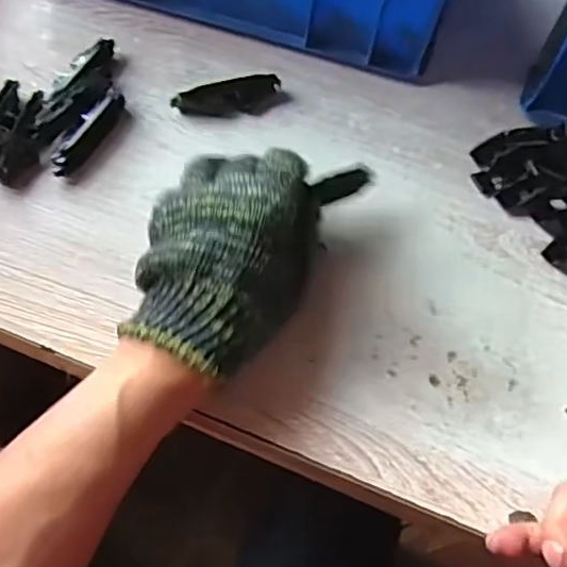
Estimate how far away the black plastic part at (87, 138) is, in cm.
45.8
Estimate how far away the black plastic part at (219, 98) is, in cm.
46.9
